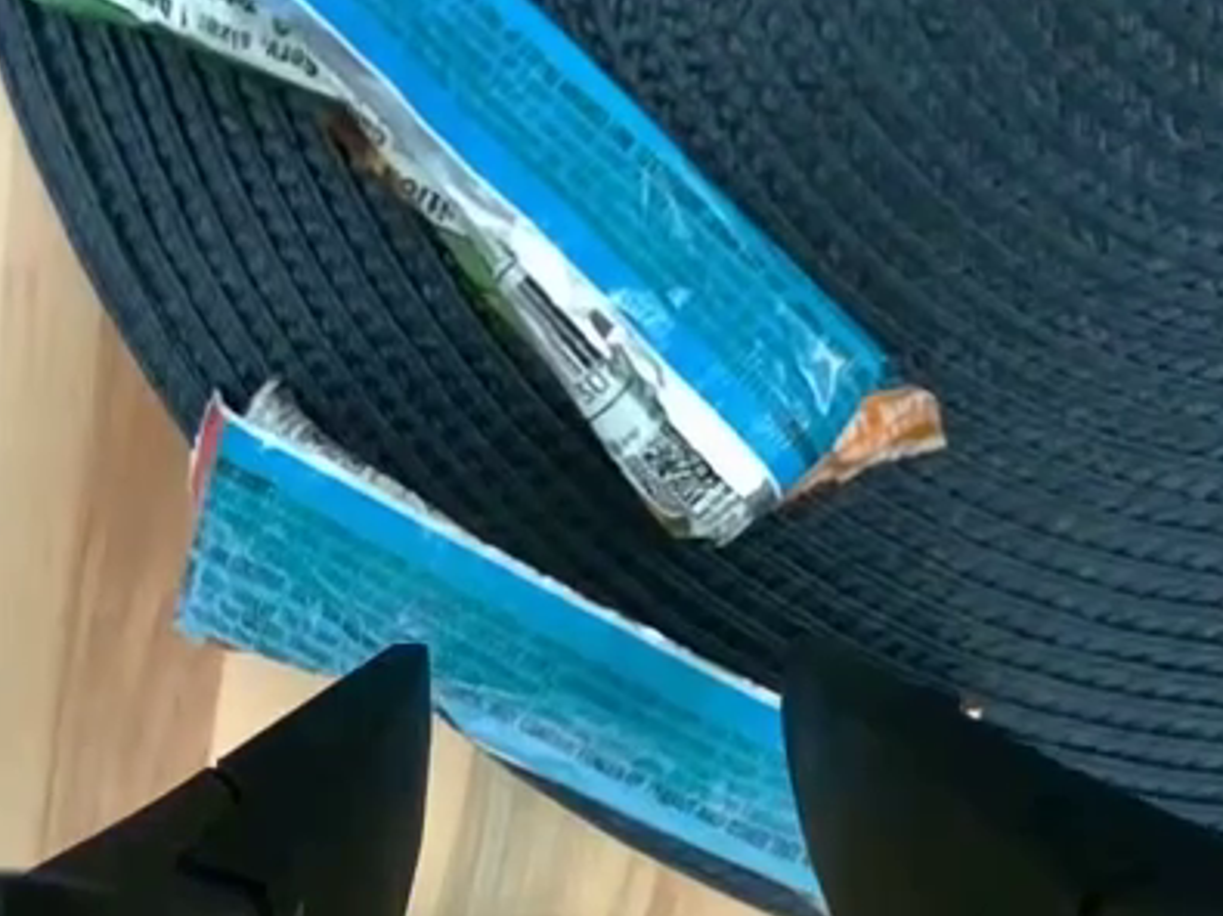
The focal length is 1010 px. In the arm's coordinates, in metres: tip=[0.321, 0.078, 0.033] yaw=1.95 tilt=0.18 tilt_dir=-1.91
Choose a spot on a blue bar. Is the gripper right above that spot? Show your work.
Blue bar: at (453, 663)
Where the gripper would land: (630, 575)
Offset right in the image ≈ -0.024 m
Offset up in the image ≈ -0.008 m
Image right, in the arm's axes = (cos(yaw), sin(yaw)) = (cos(1.95), sin(1.95)) = (-0.370, 0.929)
Image up, in the arm's axes = (-sin(yaw), cos(yaw)) = (-0.929, -0.370)
Move = offset right * image right + offset up * image up = -0.024 * (-0.370, 0.929) + (-0.008) * (-0.929, -0.370) = (0.016, -0.019) m
New position = tip + move = (0.321, 0.078) + (0.016, -0.019) = (0.337, 0.059) m
Distance to move = sqrt(0.016^2 + (-0.019)^2) = 0.025 m
Lined up (within 0.02 m)? 0.025 >= 0.02, so no
